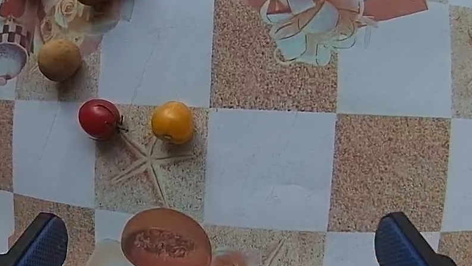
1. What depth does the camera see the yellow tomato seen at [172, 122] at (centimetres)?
17.8 centimetres
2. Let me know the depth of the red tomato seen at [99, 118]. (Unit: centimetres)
18.4 centimetres
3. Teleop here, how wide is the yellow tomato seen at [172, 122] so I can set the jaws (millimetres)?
22 millimetres
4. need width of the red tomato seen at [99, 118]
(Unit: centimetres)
2.5 centimetres
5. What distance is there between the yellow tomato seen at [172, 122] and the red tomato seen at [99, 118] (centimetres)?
4.0 centimetres
